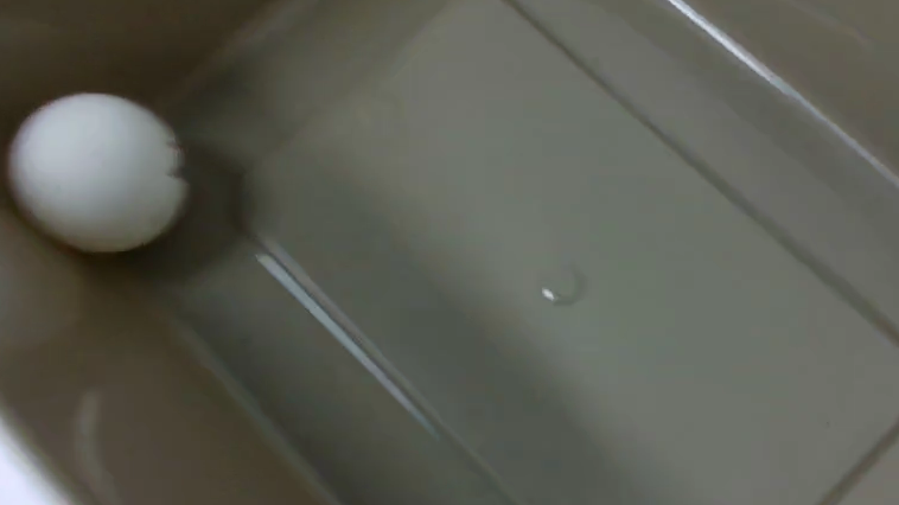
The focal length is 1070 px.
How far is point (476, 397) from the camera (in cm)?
26.5
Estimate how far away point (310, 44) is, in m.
0.303
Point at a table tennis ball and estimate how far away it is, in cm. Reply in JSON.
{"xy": [97, 189], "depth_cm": 25.5}
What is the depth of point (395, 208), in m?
0.284
